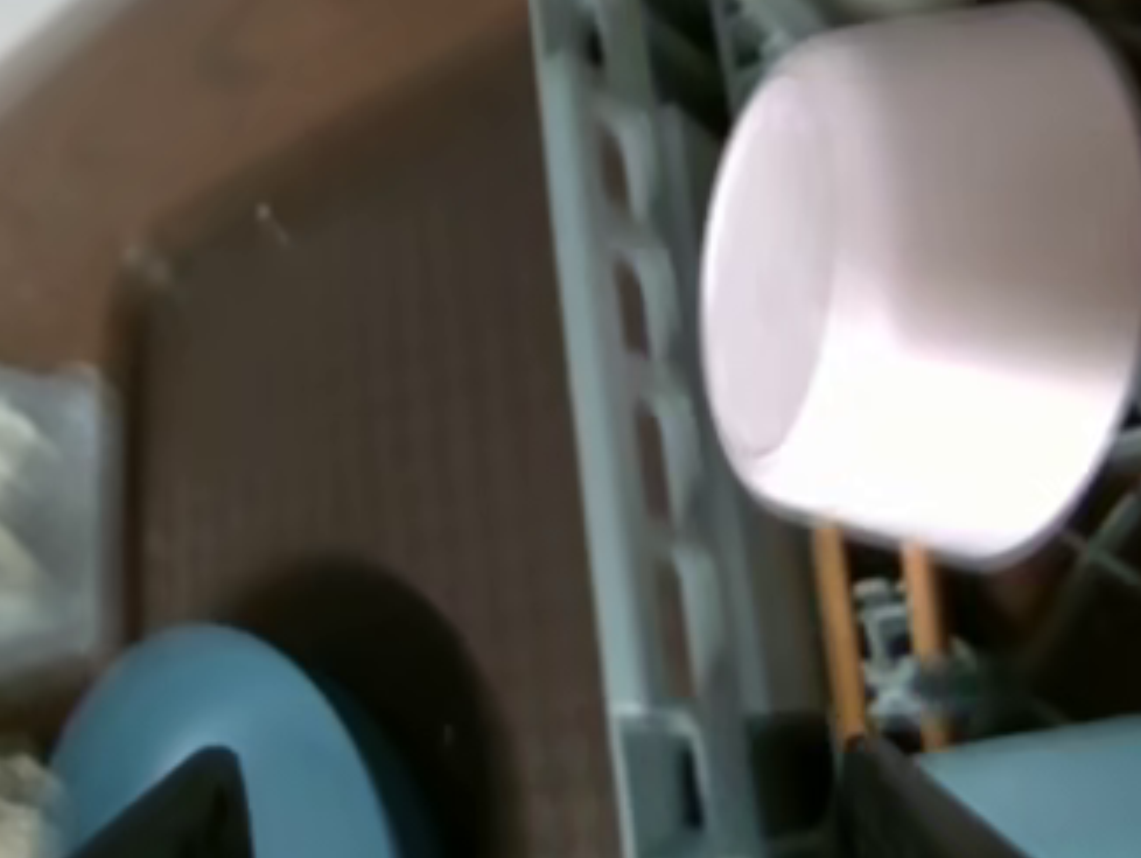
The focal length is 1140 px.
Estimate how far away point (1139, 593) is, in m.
0.26
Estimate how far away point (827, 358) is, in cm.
20.5
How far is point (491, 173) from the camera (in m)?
0.43
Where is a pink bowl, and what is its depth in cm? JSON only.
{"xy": [932, 274], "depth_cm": 19.3}
